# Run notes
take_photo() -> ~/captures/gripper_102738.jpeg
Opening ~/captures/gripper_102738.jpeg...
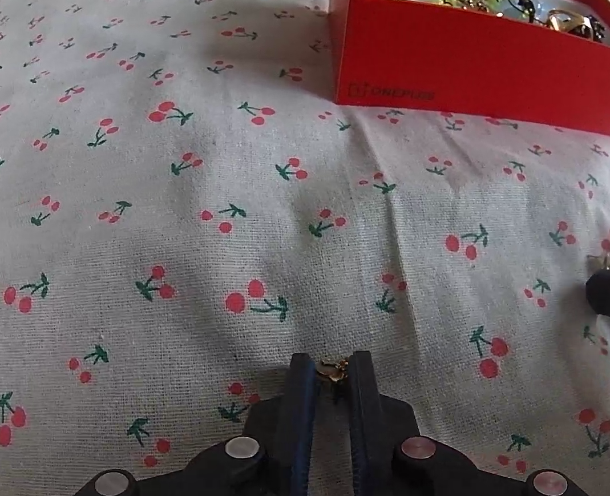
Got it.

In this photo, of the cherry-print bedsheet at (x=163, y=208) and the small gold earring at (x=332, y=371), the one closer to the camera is the small gold earring.
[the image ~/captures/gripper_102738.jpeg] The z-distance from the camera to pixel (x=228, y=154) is 6.1 inches.
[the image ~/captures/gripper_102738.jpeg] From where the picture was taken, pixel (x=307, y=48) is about 8.1 inches away.
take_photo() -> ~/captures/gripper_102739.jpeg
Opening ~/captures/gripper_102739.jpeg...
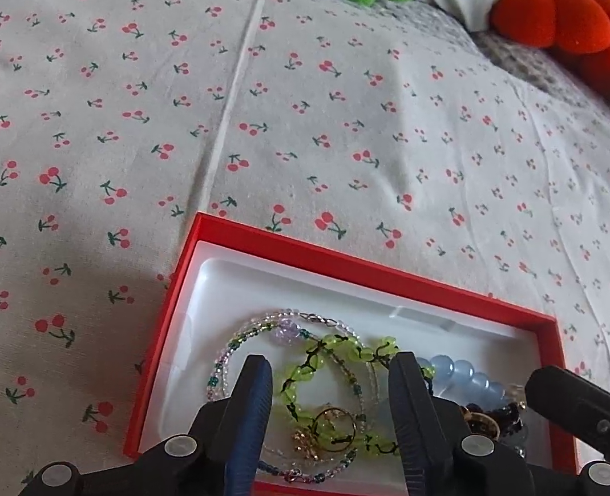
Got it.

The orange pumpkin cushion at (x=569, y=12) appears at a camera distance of 21.1 inches.
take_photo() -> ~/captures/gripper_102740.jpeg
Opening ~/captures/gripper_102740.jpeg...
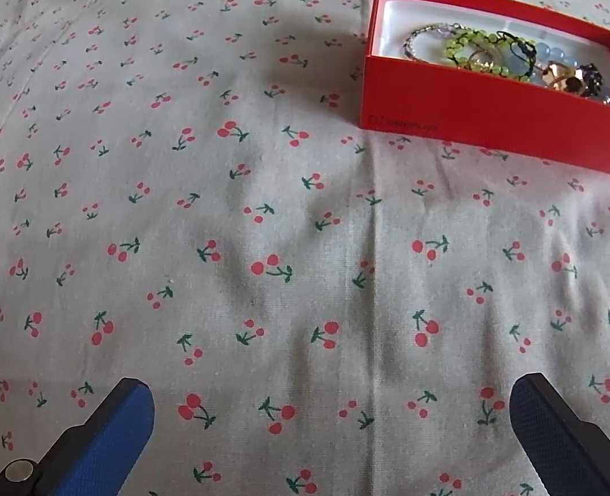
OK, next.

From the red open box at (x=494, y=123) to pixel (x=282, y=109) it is 5.0 inches.
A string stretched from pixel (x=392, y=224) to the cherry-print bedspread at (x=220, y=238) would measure 3.4 inches.
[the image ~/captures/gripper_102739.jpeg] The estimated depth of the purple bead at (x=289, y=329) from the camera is 6.4 inches.
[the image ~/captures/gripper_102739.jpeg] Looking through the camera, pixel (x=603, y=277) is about 12.3 inches away.
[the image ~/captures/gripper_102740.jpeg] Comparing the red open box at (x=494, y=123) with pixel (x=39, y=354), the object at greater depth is the red open box at (x=494, y=123).
